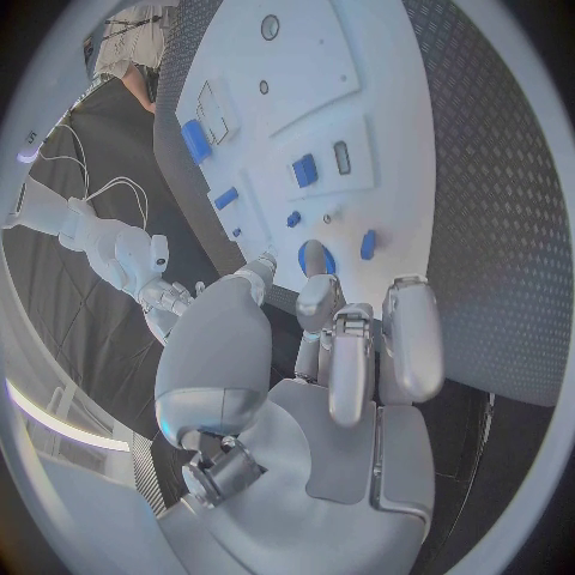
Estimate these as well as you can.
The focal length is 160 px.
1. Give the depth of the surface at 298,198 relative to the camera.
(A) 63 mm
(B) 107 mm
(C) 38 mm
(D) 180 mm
D
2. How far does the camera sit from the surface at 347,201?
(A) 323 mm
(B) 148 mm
B
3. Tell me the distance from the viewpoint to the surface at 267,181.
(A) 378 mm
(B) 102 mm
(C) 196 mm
C
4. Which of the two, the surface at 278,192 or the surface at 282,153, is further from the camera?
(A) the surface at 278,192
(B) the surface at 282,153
A
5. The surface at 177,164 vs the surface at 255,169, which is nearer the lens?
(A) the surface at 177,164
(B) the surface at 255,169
B
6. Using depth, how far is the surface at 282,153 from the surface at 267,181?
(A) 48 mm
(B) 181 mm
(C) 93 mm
A
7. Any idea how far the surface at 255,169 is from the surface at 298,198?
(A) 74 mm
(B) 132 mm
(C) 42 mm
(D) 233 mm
A
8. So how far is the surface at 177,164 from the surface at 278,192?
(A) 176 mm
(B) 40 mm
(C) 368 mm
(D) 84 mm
C
